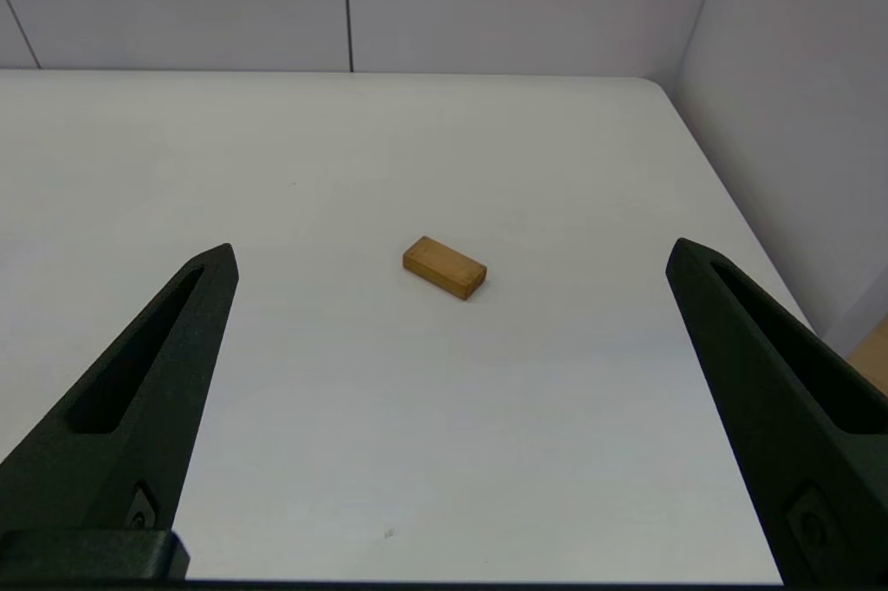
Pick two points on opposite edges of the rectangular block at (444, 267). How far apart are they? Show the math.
Real size ≈ 6.3 cm
Endpoints: (409, 248), (479, 286)
Size in the image = √((479 - 409)² + (286 - 248)²) = 80 px
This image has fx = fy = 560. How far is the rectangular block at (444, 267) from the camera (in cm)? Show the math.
Depth = focal length · real size / size in the image = 560 · 6.3 / 80 = 44.1 cm
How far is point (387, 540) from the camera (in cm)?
29.5
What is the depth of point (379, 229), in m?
0.489
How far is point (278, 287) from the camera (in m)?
0.436
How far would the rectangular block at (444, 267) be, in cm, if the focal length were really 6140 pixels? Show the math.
Depth = focal length · real size / size in the image = 6140 · 6.3 / 80 = 483.5 cm
